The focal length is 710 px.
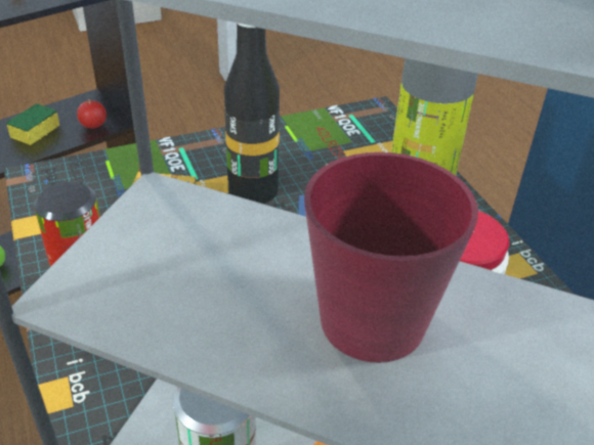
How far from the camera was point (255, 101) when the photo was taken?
73.5 centimetres

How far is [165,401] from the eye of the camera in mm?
608

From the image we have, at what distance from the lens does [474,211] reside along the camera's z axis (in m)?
0.343

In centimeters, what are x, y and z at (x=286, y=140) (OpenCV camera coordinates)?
(-1.4, -10.7, 92.9)

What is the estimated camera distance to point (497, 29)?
0.696 ft

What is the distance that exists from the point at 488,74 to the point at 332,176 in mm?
174

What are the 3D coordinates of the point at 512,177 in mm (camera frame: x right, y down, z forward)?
(622, -130, 2061)

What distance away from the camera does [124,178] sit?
2.810ft

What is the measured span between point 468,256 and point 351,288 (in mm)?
286

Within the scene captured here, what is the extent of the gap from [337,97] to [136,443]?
1916 mm

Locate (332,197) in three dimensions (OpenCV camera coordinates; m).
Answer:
(0.019, -0.013, 0.378)

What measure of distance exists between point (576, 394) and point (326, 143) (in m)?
0.598

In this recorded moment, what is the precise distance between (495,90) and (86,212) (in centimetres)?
207.5

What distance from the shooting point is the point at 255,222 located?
0.467 m

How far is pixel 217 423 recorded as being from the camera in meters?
0.439

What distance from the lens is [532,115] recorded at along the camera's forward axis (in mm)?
2325

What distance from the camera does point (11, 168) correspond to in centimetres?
86.6
